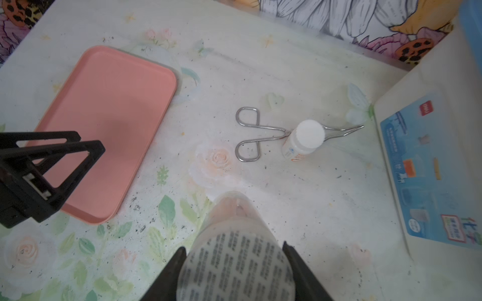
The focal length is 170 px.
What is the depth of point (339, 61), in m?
0.369
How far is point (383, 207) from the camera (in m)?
0.298
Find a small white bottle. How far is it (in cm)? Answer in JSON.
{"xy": [305, 139], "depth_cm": 24.3}
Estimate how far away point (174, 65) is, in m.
0.372
